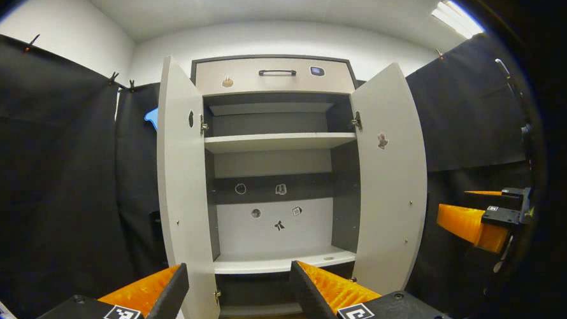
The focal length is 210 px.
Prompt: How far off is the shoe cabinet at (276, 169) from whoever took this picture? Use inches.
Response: About 28.2 inches.

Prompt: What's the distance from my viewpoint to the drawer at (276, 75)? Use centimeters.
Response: About 49.2 centimeters.

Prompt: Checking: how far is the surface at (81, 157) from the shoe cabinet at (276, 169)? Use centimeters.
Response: About 83.8 centimeters.

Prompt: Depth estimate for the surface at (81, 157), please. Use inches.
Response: About 21.5 inches.

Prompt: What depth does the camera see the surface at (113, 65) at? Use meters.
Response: About 1.042 meters.

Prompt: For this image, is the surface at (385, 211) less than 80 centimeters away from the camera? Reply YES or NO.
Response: YES.

